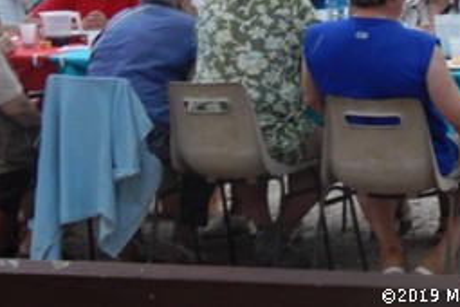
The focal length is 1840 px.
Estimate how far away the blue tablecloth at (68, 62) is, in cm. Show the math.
Endpoints: (51, 58), (89, 58)
Real size: about 14.7 cm
Apparent size = 89 - 51 = 38 px
Distance = focal length * real size / apparent size = 1840 * 14.7 / 38 = 711.8 cm
